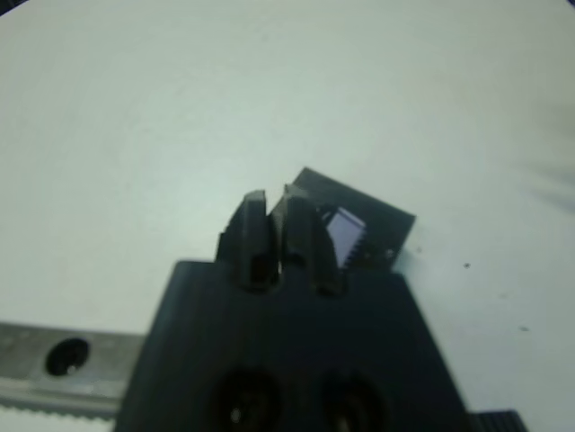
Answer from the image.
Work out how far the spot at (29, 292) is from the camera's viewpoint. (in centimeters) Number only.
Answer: 11.7
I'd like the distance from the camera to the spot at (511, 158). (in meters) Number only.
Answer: 0.129
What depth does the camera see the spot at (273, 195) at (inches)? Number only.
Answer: 5.1
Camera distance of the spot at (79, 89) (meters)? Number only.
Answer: 0.181
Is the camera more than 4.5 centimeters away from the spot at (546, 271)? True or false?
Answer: true
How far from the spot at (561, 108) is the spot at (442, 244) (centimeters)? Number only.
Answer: 11.9
